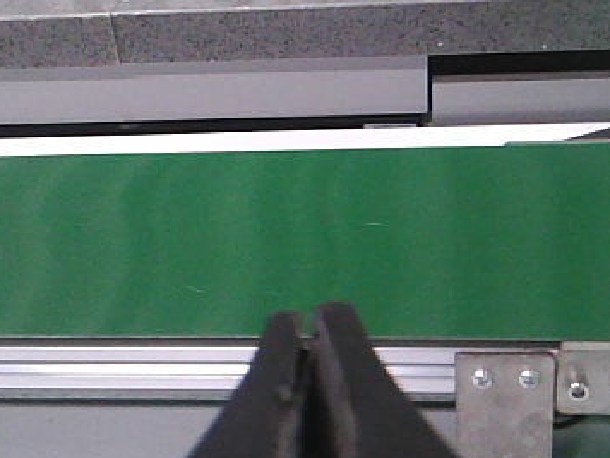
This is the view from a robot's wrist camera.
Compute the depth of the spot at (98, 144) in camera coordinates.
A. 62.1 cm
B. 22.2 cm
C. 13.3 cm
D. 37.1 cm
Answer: A
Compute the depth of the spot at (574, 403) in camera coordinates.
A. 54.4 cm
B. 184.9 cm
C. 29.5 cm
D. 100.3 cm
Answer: C
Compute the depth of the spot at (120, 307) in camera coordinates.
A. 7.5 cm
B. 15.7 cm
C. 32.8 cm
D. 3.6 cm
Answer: C
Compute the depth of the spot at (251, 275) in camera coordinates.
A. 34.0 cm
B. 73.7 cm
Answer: A
